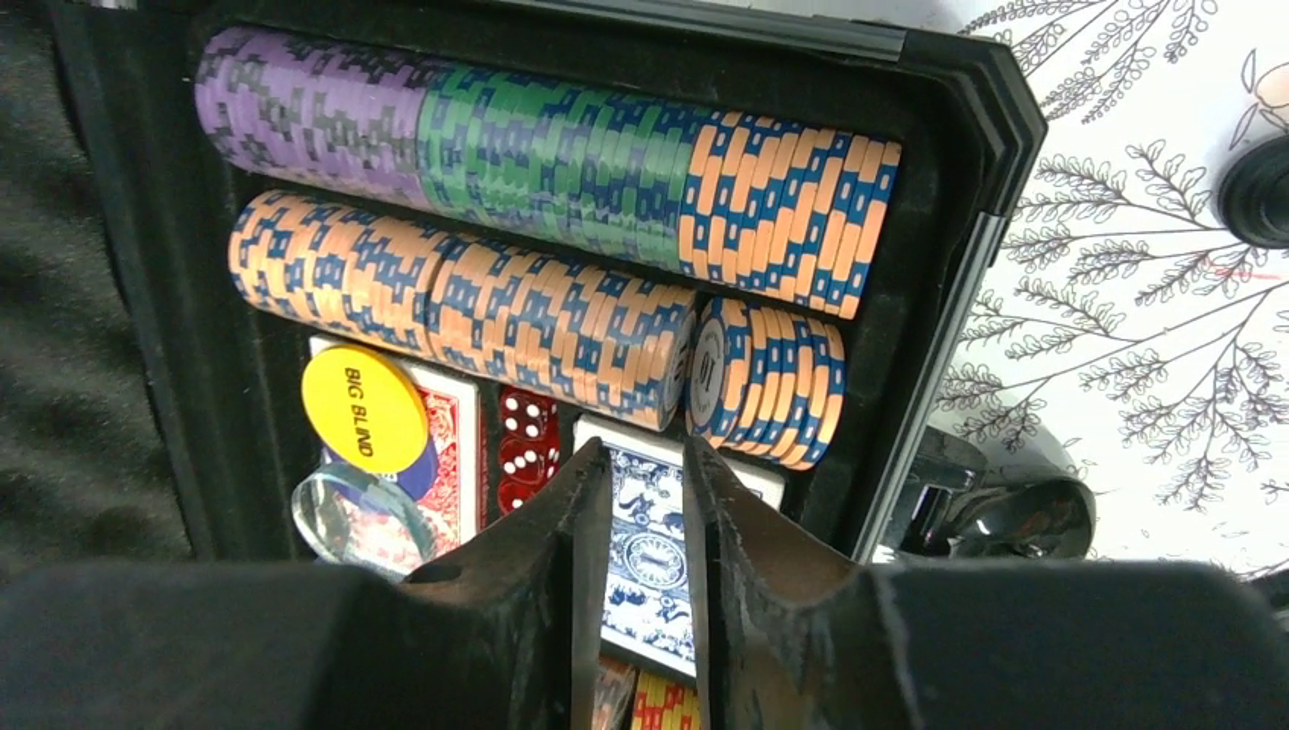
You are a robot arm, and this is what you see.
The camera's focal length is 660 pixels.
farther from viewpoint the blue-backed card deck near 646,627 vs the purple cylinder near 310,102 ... the blue-backed card deck
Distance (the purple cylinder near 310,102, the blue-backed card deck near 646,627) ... 189 mm
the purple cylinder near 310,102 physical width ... 37 mm
